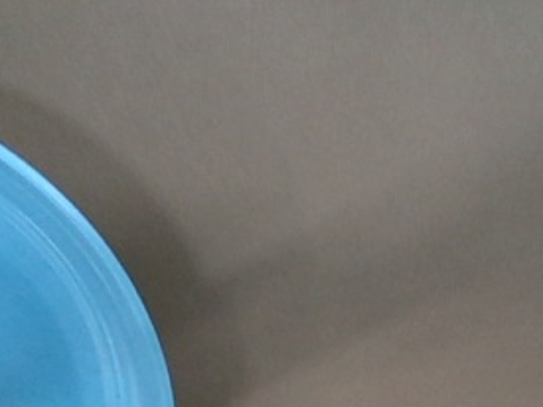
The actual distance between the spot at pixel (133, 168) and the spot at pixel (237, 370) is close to seven centimetres.
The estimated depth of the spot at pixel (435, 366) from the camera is twenty-four centimetres.
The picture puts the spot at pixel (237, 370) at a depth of twenty-three centimetres.
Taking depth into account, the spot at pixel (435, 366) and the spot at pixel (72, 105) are thirteen centimetres apart.
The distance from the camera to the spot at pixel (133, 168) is twenty-one centimetres.
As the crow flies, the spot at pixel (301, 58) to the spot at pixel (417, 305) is eight centimetres.
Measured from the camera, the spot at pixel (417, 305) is twenty-three centimetres away.
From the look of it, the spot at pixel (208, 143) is twenty-two centimetres from the camera.
